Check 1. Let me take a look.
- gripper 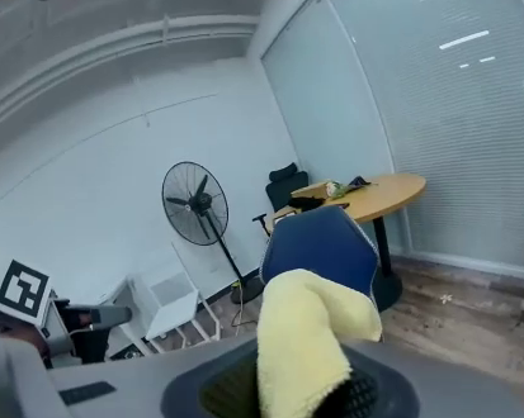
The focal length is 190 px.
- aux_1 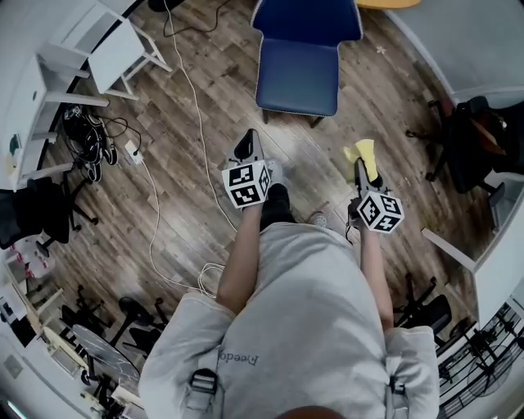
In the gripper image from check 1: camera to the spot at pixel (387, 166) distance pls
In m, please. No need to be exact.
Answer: 1.2
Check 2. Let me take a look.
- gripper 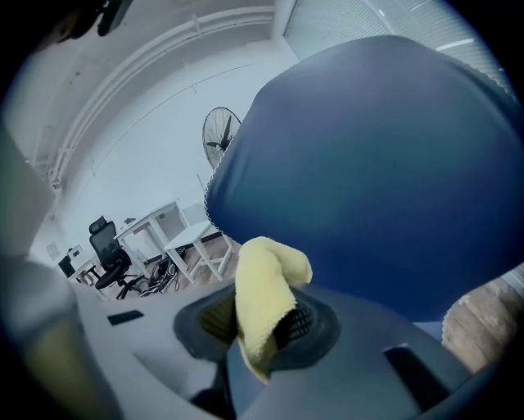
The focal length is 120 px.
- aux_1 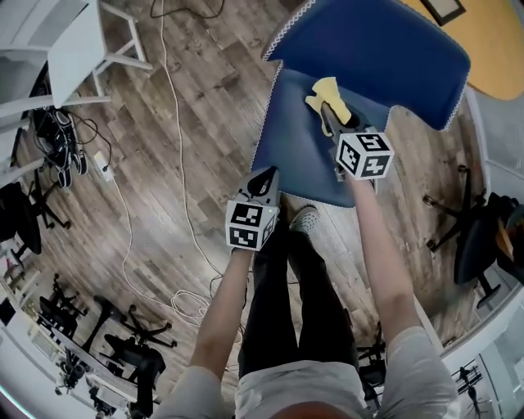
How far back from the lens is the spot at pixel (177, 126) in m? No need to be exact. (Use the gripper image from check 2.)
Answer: 1.2
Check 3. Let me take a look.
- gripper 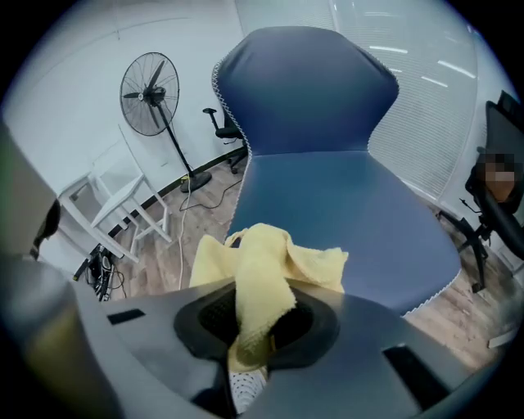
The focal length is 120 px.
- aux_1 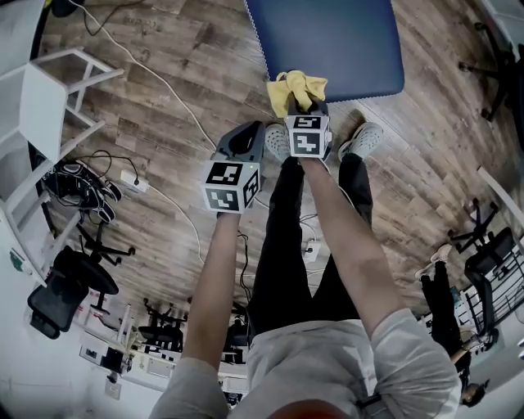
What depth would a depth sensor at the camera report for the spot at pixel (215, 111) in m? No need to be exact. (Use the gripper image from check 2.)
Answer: 0.9
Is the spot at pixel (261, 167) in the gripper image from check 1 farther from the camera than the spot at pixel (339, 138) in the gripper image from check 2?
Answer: Yes
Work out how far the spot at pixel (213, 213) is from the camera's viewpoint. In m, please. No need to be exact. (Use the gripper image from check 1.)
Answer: 1.8
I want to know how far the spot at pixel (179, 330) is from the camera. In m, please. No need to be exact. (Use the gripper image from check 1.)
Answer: 1.4
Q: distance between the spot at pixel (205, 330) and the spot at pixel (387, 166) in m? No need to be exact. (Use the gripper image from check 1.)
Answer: 2.1
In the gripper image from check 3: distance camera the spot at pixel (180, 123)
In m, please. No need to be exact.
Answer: 1.1
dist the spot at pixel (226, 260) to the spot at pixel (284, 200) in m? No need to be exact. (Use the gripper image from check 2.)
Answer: 1.1
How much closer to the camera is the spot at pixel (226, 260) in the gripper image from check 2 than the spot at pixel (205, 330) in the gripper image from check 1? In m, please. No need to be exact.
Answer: 0.4
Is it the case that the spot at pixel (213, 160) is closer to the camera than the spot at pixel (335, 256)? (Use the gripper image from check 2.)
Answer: No
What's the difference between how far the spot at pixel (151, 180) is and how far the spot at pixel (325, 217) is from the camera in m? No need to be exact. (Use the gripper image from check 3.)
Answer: 1.0
